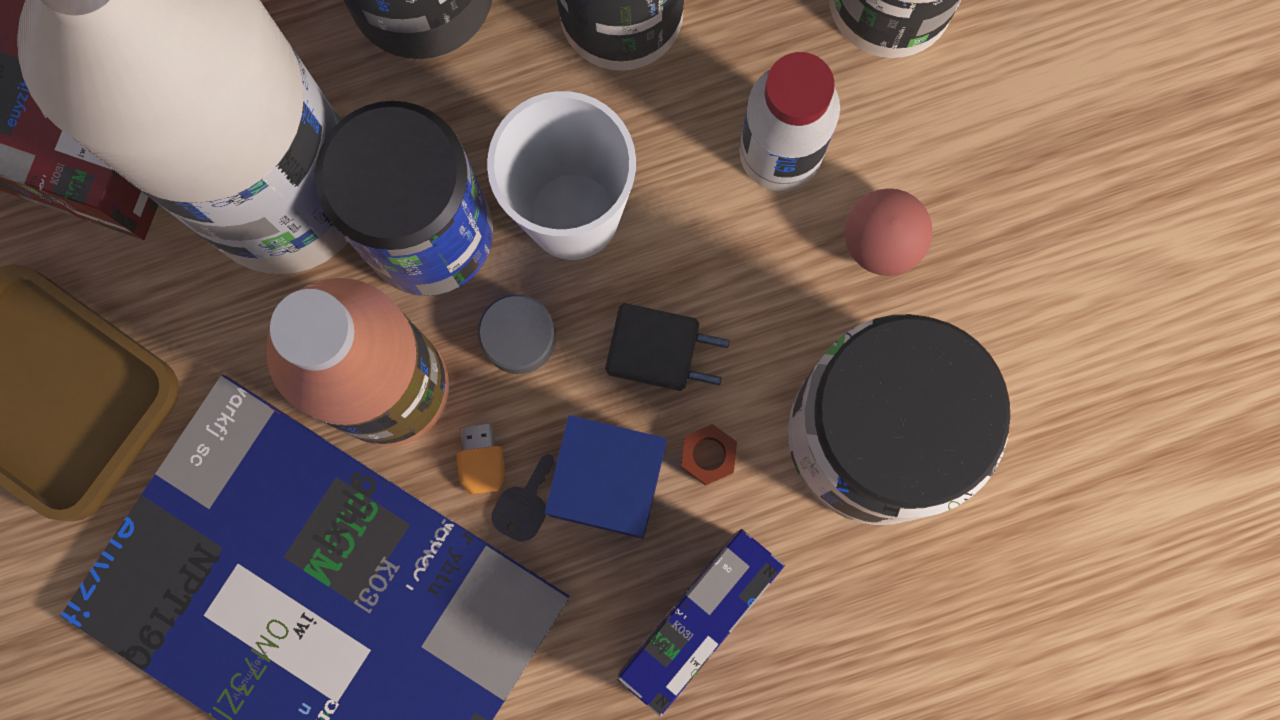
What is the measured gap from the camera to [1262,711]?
0.782 metres

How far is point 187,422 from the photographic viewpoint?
0.805 meters

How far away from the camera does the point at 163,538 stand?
78.6 cm

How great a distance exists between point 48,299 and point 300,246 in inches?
5.61

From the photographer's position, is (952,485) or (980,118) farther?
(980,118)

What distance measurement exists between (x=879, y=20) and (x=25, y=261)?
1.449 ft

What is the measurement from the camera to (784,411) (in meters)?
0.803

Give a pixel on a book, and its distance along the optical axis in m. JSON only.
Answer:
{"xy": [307, 583], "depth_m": 0.783}

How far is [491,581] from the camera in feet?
2.566

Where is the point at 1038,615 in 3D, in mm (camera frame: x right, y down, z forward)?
(194, 124, 789)

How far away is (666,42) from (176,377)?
0.973 feet

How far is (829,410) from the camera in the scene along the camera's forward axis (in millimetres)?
689

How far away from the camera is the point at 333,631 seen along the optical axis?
77.9 cm

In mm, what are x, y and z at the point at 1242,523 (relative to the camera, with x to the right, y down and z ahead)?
(295, 80, 794)

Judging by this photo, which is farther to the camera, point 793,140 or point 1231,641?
point 1231,641

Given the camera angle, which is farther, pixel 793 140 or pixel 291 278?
pixel 291 278

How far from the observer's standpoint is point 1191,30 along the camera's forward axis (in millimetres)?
828

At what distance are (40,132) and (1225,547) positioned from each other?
0.600 m

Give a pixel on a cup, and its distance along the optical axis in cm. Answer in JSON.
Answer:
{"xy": [563, 171], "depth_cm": 81.1}
